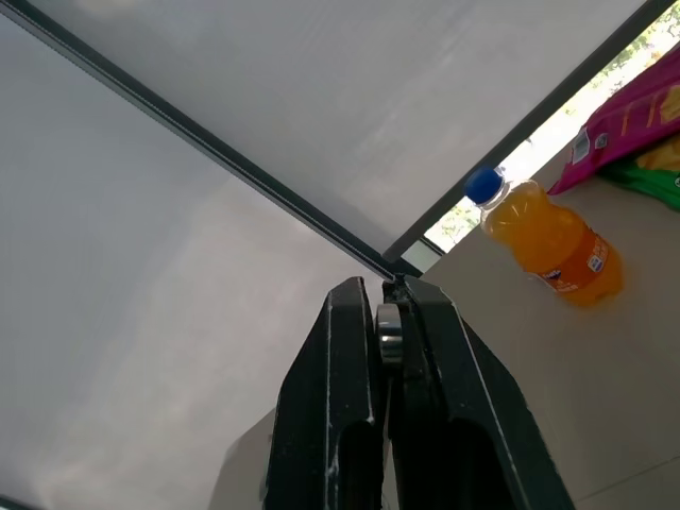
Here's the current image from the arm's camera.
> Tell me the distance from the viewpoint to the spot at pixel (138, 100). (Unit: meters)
~0.706 m
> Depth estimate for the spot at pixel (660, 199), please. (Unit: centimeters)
~37.4 cm
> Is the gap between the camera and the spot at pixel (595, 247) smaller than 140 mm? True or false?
false
